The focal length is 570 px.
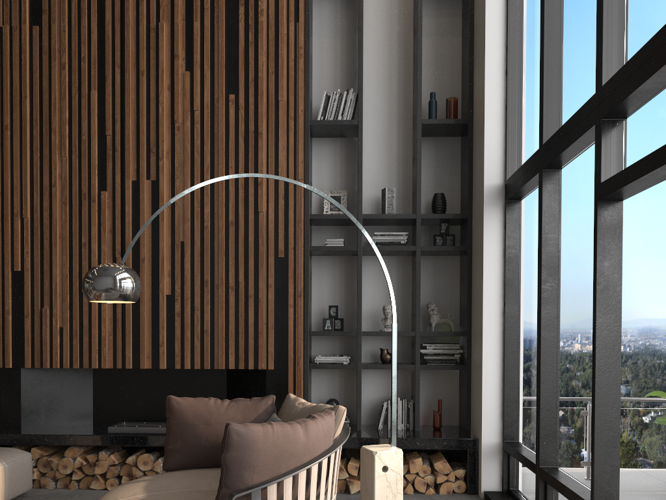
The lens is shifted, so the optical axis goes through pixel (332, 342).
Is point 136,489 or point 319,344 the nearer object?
point 136,489

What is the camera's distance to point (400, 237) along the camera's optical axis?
5.01 meters

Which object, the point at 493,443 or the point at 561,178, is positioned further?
the point at 493,443

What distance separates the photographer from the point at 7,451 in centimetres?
446

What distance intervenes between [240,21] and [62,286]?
2.71m

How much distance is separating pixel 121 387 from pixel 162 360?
31.1 inches

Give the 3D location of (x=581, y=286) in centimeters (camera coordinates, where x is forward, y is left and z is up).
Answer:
(326, -142, 32)

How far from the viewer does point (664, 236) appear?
2099cm

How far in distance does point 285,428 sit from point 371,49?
4.00 m

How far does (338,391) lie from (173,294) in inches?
67.9

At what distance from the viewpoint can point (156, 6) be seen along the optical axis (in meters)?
4.84

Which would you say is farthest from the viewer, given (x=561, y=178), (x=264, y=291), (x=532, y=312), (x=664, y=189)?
(x=664, y=189)

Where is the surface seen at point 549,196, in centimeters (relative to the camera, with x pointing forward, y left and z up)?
(362, -137, 93)

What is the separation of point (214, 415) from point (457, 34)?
4105mm

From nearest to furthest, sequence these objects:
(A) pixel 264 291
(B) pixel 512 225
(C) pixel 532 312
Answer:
(C) pixel 532 312, (B) pixel 512 225, (A) pixel 264 291

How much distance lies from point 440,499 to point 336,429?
1645 mm

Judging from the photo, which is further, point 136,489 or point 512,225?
point 512,225

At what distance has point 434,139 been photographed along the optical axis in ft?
17.3

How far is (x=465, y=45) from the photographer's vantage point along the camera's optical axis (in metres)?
5.08

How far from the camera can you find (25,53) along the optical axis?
15.9ft

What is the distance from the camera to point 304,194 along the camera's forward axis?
498cm

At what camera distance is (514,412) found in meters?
4.50

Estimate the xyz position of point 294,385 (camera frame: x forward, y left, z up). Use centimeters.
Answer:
(487, 33, -37)
